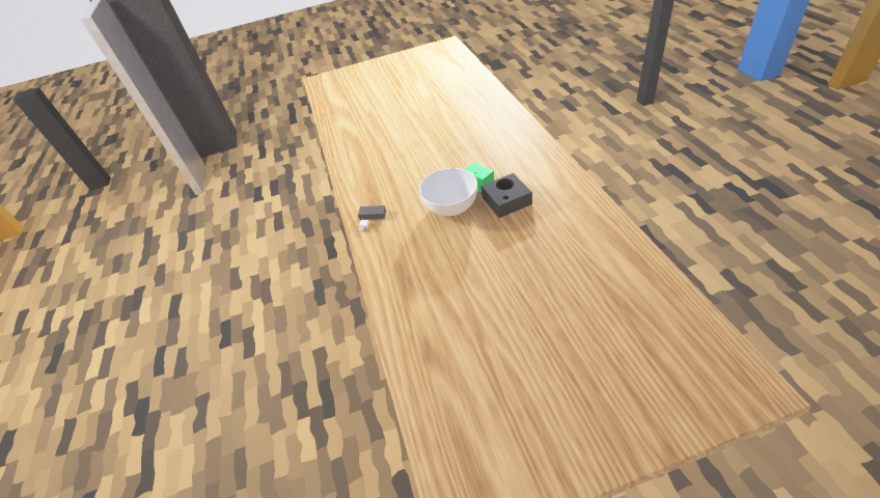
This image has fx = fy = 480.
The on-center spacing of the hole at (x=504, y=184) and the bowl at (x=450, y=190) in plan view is 0.13 m.
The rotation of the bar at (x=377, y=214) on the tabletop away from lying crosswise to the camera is 5 deg.
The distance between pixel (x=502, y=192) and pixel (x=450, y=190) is 0.13 m.
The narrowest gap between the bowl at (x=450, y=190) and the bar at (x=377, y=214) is 0.10 m.
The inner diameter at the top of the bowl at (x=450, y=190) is 0.13 m.
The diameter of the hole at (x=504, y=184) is 0.04 m.
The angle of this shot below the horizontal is 46 deg.
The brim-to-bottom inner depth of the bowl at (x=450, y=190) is 0.06 m.
